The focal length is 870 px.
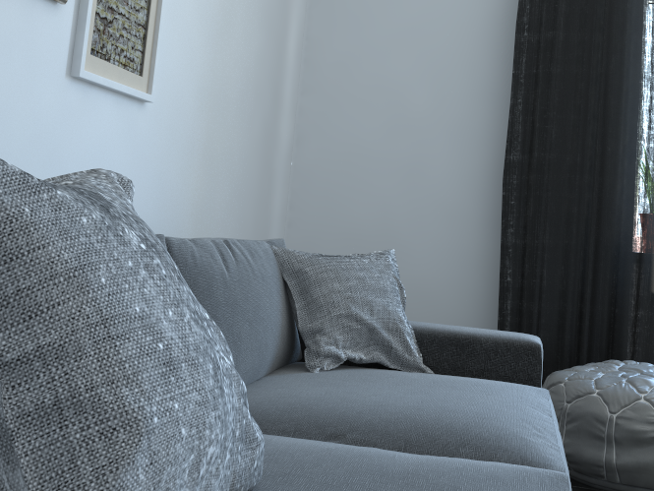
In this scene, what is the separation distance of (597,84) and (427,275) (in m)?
1.12

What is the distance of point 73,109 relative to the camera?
207 centimetres

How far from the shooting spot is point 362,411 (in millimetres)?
1908

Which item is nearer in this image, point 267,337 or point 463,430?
point 463,430

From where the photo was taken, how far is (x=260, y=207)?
12.0 feet

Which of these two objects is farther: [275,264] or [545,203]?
[545,203]

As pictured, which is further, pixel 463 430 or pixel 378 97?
pixel 378 97

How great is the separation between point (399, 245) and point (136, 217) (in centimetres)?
287

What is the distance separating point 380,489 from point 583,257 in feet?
8.22

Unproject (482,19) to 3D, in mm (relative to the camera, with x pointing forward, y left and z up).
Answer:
(3879, -717, 1036)

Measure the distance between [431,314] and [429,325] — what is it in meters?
1.21

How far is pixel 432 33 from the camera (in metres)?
3.93

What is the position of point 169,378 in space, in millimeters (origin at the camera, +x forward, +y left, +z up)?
(988, 173, -144)

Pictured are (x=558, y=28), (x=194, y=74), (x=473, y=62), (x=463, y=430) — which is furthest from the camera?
(x=473, y=62)

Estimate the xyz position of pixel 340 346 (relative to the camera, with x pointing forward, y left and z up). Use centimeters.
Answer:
(245, -4, -27)

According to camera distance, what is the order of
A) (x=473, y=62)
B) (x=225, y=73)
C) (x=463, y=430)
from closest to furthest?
(x=463, y=430) → (x=225, y=73) → (x=473, y=62)

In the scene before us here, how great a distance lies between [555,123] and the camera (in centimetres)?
366

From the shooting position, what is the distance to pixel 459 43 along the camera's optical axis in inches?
154

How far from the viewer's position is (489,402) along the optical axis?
209 cm

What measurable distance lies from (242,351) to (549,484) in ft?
2.64

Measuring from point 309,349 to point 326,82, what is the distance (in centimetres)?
193

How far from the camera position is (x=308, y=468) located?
1438 mm

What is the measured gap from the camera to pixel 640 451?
2.82m
